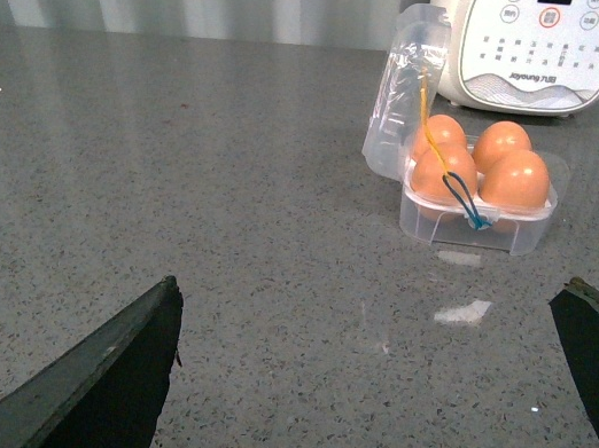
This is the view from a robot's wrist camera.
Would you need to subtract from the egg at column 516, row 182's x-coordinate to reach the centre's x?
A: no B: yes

B

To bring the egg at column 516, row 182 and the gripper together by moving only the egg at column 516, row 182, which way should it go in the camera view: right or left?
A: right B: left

B

